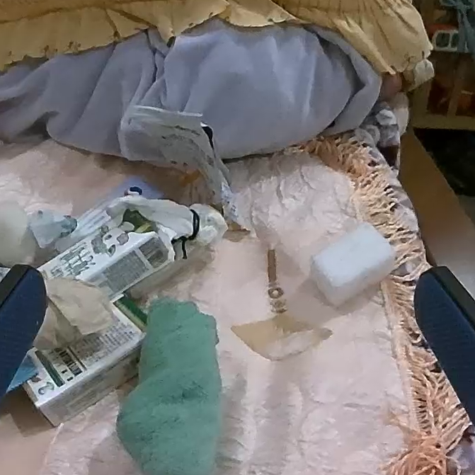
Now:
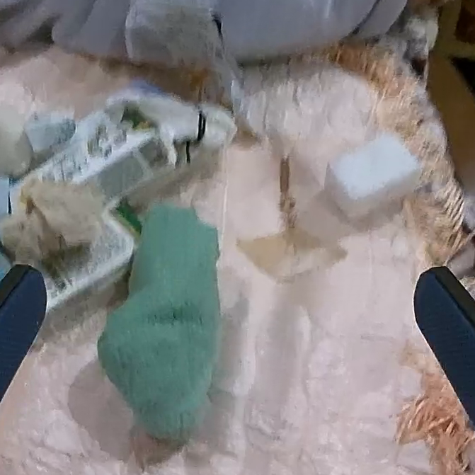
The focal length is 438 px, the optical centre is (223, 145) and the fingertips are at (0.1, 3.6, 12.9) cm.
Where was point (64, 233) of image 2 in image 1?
[78, 324]
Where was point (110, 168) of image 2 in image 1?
[114, 264]
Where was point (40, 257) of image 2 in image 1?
[56, 346]
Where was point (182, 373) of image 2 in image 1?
[192, 443]
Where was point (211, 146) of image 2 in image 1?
[204, 242]
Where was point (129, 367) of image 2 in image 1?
[146, 440]
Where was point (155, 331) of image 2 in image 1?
[167, 409]
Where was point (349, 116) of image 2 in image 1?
[329, 208]
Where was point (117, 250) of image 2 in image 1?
[125, 338]
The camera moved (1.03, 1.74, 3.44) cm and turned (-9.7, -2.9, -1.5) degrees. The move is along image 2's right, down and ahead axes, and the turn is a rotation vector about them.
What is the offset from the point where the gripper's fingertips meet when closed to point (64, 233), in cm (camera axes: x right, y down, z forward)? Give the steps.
Same point in image 1: (78, 324)
Lens distortion: too large to triangulate
Depth ~ 24.0 cm
Right of the camera ~ -9.3 cm
Down from the camera ~ 5.1 cm
From the fingertips = (right, down, depth) - fingertips = (-9.3, 5.1, 24.0) - (0.1, 3.6, 12.9) = (-9.4, 1.5, 11.1) cm
Would closing now pinch that exact spot? no
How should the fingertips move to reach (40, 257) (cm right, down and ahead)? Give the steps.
Same point in image 1: (56, 346)
Lens distortion: too large to triangulate
Depth ~ 24.3 cm
Right of the camera ~ -11.1 cm
Down from the camera ~ 6.8 cm
From the fingertips = (right, down, depth) - fingertips = (-11.1, 6.8, 24.3) - (0.1, 3.6, 12.9) = (-11.2, 3.2, 11.4) cm
Would closing now pinch that exact spot? no
